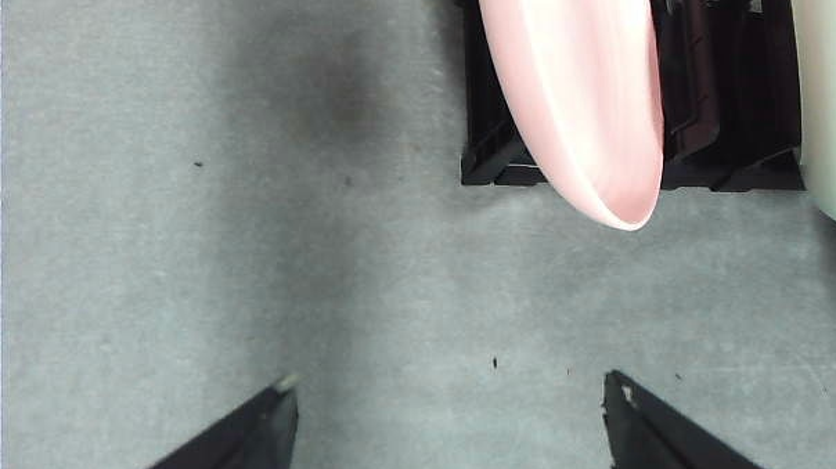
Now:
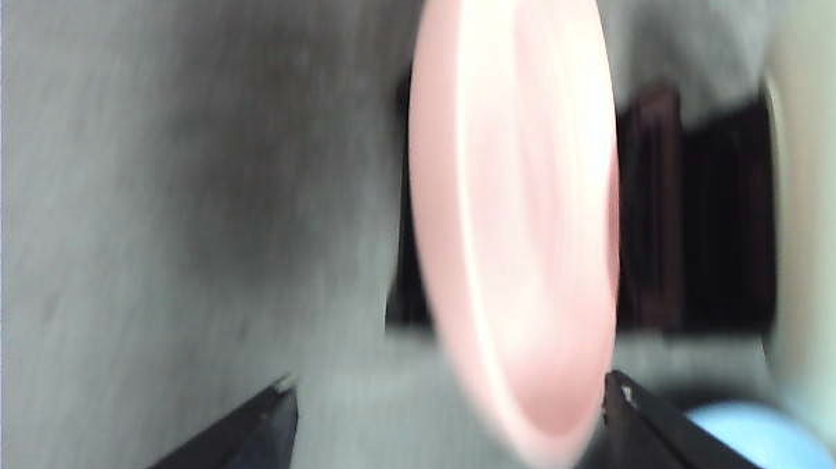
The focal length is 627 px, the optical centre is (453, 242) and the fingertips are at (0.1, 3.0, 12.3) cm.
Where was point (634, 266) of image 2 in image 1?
[677, 118]
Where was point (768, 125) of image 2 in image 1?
out of view
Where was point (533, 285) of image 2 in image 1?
[592, 123]
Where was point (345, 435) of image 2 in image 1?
[437, 261]
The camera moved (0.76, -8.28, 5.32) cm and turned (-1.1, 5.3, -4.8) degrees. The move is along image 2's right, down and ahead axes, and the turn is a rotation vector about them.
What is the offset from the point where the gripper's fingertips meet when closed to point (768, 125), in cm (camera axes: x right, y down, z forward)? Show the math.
Match in image 1: out of view, so can't triangulate
Depth by eye ≈ 28.1 cm
Right of the camera = (x − centre x) × depth ÷ focal length = (768 − 453) × 28.1 ÷ 627 = 14.1 cm
Down from the camera = (y − centre y) × depth ÷ focal length = (125 − 242) × 28.1 ÷ 627 = -5.2 cm
From the fingertips = (right, down, depth) − fingertips = (14.1, -5.2, 28.1) − (0.1, 3.0, 12.3) = (14.0, -8.2, 15.8) cm
If I closed now, would that point be between the fingertips? no
